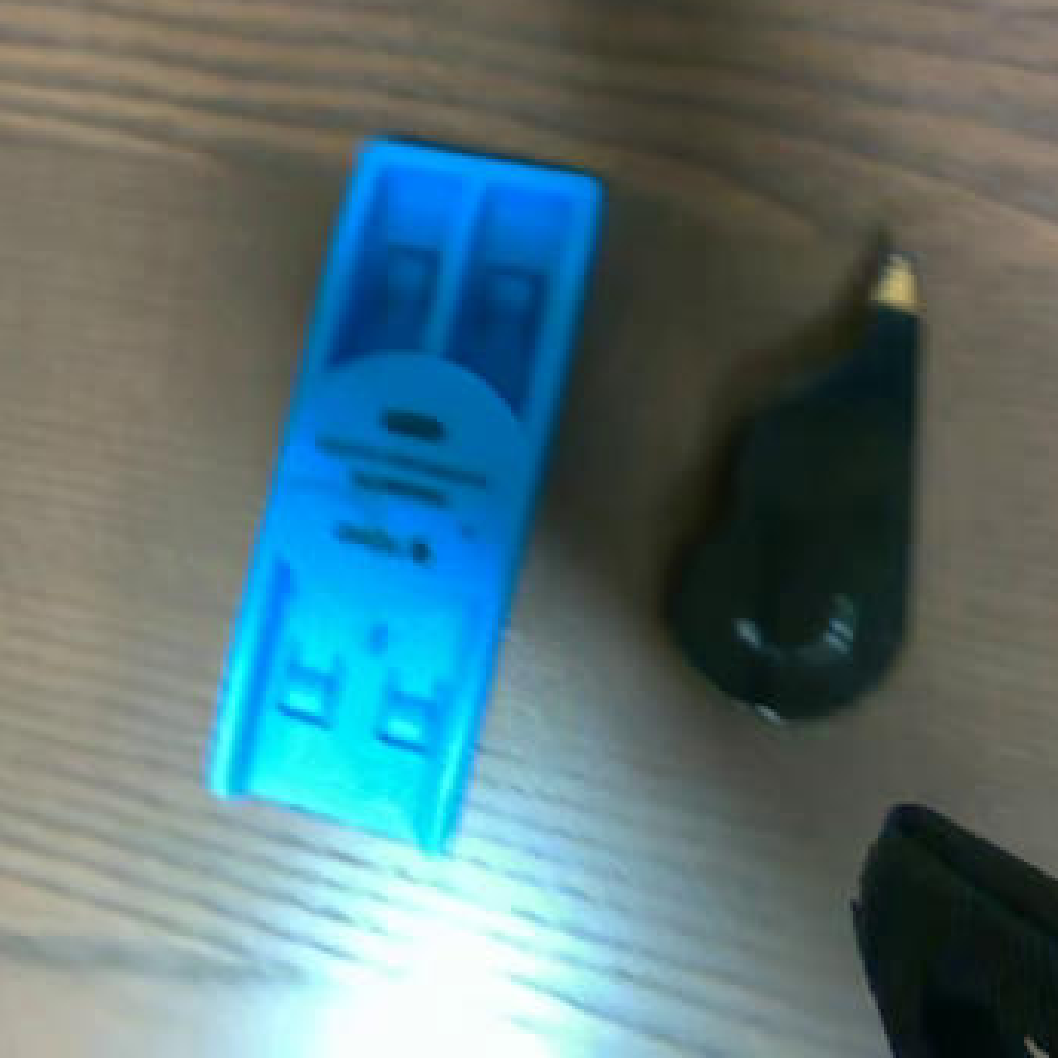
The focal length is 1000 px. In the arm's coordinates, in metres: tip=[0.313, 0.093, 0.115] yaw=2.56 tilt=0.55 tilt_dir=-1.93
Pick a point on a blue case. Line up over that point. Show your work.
Blue case: at (466, 236)
Spot straight below the gripper: (460, 722)
Error right in the picture: about 0.001 m
Error up in the picture: about 0.099 m
Picture right, in the arm's axes = (cos(yaw), sin(yaw)) = (cos(2.56), sin(2.56)) = (-0.836, 0.549)
Picture up, in the arm's axes = (-sin(yaw), cos(yaw)) = (-0.549, -0.836)
Move = error right * picture right + error up * picture up = 0.001 * (-0.836, 0.549) + 0.099 * (-0.549, -0.836) = (-0.055, -0.082) m
New position = tip + move = (0.313, 0.093) + (-0.055, -0.082) = (0.258, 0.011) m
Distance to move = sqrt((-0.055)^2 + (-0.082)^2) = 0.099 m
Already lined up (within 0.02 m)? 0.099 >= 0.02, so no
